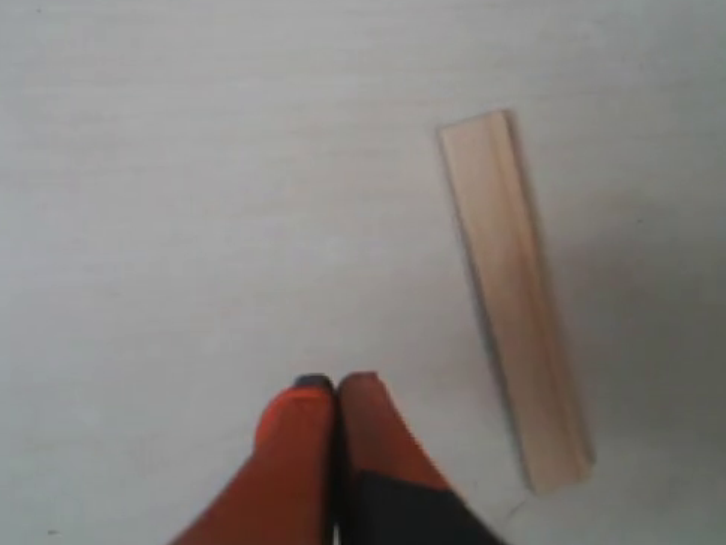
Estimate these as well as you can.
Q1. Guess how far the spot at x=71, y=529 is from the lens. Use meters. Format: JSON
A1. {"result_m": 0.196}

Q2. Quick one: depth of the spot at x=63, y=74 in meters? Format: JSON
A2. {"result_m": 0.177}

Q3. the depth at the spot at x=33, y=484 in meters? Format: JSON
A3. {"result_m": 0.192}

Q4. Tell me the distance from the viewpoint to the spot at x=120, y=93. Use meters. Format: JSON
A4. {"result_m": 0.180}

Q5. What's the depth to the spot at x=195, y=62 in meters? Format: JSON
A5. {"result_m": 0.183}

